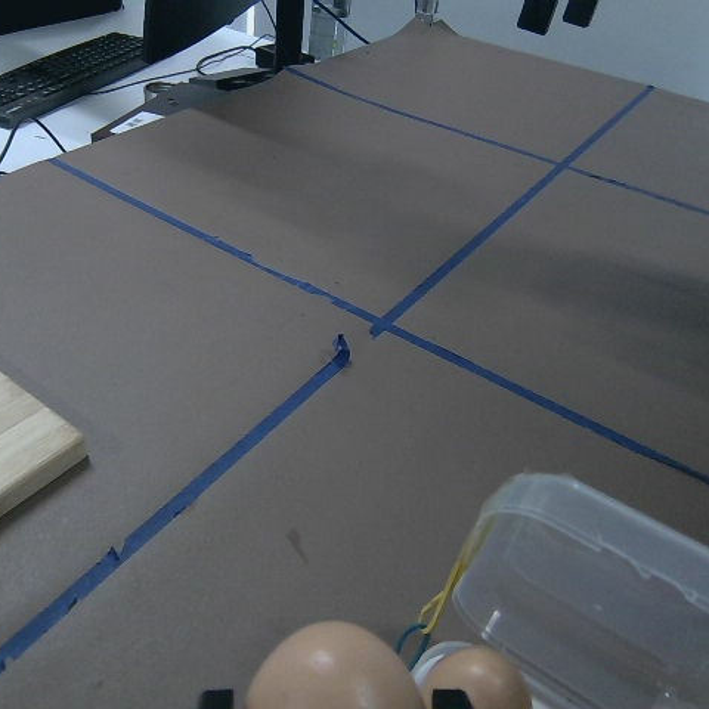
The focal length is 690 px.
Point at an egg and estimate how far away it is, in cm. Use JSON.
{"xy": [333, 665], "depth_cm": 15.0}
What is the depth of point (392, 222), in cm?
65.2
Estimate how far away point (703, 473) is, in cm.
42.8
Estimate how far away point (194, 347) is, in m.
0.49
